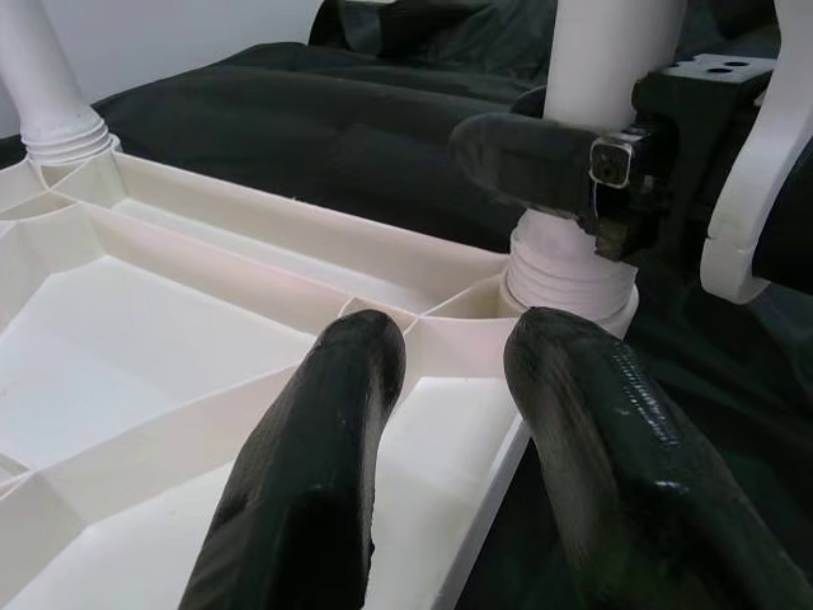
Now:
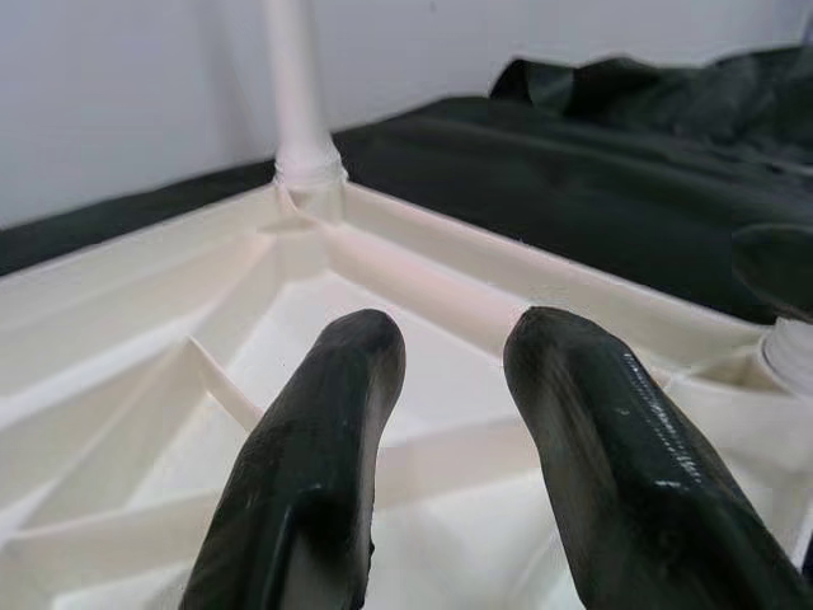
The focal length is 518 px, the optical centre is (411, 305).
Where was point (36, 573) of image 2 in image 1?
out of view
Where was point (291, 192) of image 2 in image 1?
[44, 168]
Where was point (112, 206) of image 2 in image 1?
out of view
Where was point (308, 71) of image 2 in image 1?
[26, 24]
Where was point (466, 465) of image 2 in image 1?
[232, 440]
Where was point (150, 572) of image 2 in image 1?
out of view
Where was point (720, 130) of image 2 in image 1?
[526, 62]
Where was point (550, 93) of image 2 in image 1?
[365, 35]
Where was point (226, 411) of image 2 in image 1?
out of view
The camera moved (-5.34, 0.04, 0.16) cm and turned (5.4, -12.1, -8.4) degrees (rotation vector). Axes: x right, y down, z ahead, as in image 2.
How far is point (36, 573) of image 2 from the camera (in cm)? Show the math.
Match in image 1: out of view, so can't triangulate
Depth ≈ 16.1 cm
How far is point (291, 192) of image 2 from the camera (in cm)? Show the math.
Match in image 1: (44, 168)
Lens distortion: small
With the camera's turn undone = (44, 168) rotated by (-5.4, 12.1, 8.4) degrees = (211, 193)
Disparity in x = 211 - 291 = -80 px
Pixels from centre = 211 - 411 = -200 px
Depth = (focal length × move right - pixels from centre × move ahead) / disparity = (518 × (-5.34) - (-200) × 0.16) / (-80) = (-2766.12 - (-32)) / (-80) = -2734.12 / (-80) = 34.2 cm
